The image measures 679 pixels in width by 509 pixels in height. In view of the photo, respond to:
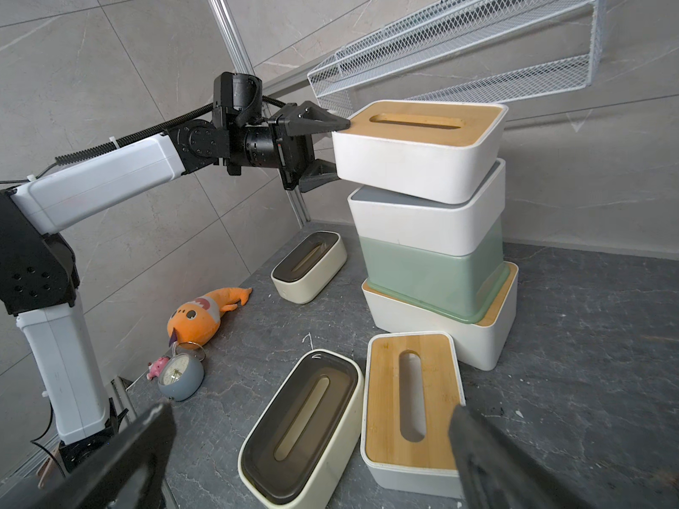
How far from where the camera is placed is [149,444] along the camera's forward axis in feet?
0.251

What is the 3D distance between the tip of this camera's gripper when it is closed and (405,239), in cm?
31.4

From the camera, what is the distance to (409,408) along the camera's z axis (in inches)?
14.77

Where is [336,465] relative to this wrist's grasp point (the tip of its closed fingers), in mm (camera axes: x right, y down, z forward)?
(3, 200, 268)

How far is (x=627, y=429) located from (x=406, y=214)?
1.084 ft

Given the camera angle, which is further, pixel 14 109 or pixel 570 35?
pixel 14 109

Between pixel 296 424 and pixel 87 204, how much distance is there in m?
0.368

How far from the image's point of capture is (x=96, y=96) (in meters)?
0.589

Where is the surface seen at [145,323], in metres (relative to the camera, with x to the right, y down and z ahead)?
(-0.519, 0.173, 0.719)

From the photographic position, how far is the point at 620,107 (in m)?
0.452

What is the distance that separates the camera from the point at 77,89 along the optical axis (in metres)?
0.564

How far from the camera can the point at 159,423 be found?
0.268ft

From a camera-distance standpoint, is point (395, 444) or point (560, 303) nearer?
point (395, 444)

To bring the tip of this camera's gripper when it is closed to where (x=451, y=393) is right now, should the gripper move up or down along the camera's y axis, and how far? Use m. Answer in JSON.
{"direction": "down", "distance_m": 0.112}

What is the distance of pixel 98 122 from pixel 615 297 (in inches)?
40.30

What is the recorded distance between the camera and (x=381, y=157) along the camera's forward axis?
33.6 centimetres

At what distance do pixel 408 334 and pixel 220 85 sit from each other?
0.435 metres

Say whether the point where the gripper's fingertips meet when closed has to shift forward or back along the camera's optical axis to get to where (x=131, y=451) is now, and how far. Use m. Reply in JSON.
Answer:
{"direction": "back", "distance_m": 0.026}

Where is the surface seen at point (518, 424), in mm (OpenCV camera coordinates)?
(222, 199, 377)

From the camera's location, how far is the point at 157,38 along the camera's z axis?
66.4cm

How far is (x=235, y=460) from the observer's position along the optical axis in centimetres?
43.9

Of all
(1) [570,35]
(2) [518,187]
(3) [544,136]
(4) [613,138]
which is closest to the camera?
(1) [570,35]

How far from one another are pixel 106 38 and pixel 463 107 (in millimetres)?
758

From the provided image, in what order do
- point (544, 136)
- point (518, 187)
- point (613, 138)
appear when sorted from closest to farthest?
1. point (613, 138)
2. point (544, 136)
3. point (518, 187)

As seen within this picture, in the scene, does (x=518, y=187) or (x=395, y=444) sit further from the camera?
(x=518, y=187)

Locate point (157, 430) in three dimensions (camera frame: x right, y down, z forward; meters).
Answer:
(-0.055, 0.049, 0.081)

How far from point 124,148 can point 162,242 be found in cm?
46.7
